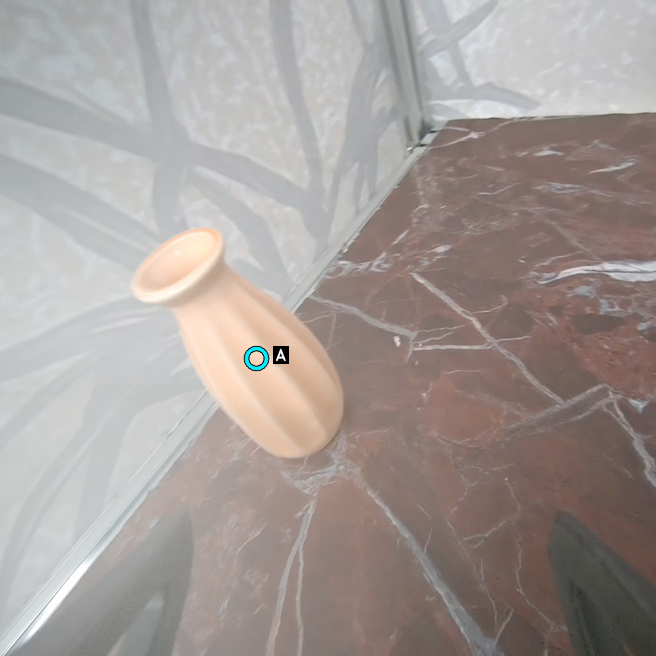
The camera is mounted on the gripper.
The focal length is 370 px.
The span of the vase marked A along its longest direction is 12.4 centimetres.
